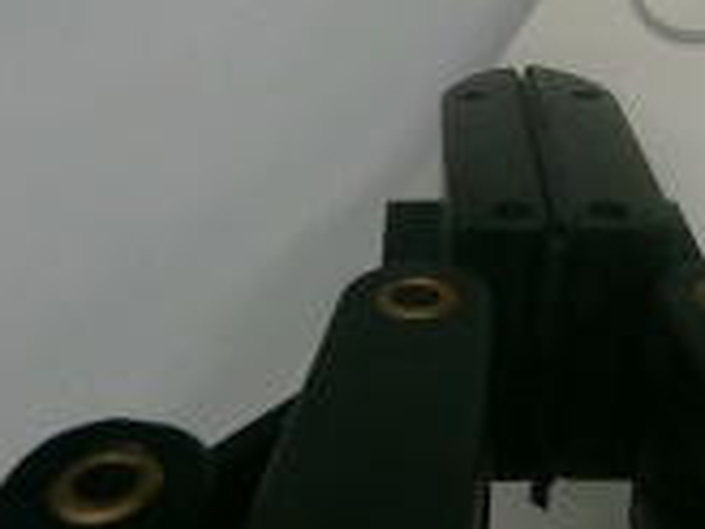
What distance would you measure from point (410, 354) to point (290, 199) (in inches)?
3.39

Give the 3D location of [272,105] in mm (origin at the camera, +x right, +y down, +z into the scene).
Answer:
(-13, -27, 160)

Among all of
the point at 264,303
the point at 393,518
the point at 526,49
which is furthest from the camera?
the point at 264,303

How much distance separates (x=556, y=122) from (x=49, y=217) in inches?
3.79

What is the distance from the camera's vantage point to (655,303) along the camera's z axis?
76 mm

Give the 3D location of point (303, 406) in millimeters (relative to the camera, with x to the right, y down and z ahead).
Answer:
(-3, 10, 66)

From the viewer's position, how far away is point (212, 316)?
150mm

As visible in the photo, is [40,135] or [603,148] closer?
[603,148]

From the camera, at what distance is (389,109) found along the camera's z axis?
0.510 feet

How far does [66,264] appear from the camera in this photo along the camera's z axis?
0.517 ft

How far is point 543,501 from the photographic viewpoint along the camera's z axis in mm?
92

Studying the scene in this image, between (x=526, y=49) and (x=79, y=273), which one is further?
(x=79, y=273)

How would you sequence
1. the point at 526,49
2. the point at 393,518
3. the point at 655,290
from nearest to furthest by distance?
the point at 393,518 < the point at 655,290 < the point at 526,49

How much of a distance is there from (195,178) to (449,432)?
0.104 m

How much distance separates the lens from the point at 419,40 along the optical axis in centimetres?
15.9

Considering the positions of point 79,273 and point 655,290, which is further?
point 79,273

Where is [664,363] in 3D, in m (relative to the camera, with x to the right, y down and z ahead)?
(0.025, 0.008, 0.074)

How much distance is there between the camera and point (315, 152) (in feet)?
0.510

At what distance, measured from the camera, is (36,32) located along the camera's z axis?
0.174 metres

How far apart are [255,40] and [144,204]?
0.113 feet

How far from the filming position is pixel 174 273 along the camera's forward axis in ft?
0.504

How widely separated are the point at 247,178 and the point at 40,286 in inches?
1.46
